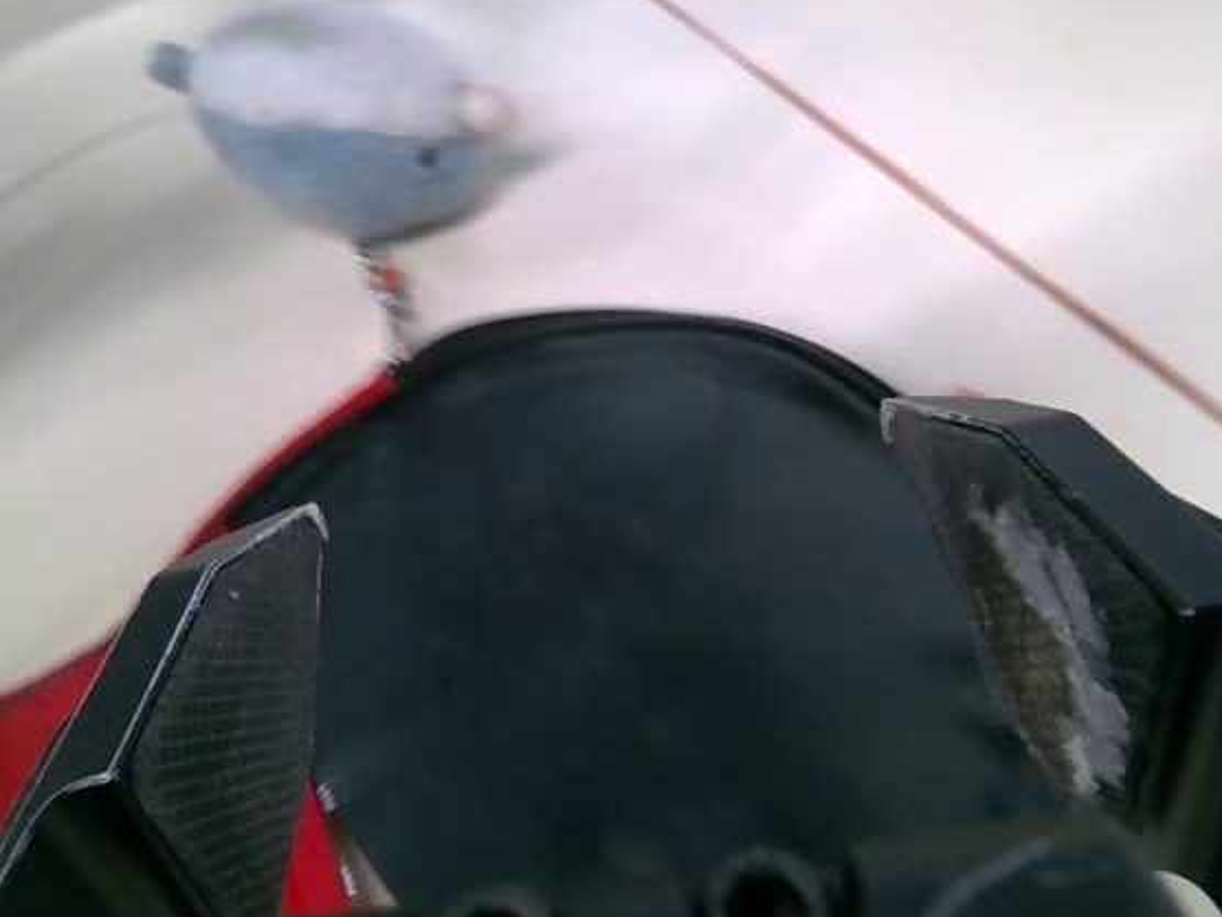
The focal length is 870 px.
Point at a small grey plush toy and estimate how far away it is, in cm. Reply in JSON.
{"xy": [330, 102], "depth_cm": 25.2}
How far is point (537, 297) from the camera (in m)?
0.24
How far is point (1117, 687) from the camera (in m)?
0.06
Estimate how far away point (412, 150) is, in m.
0.26
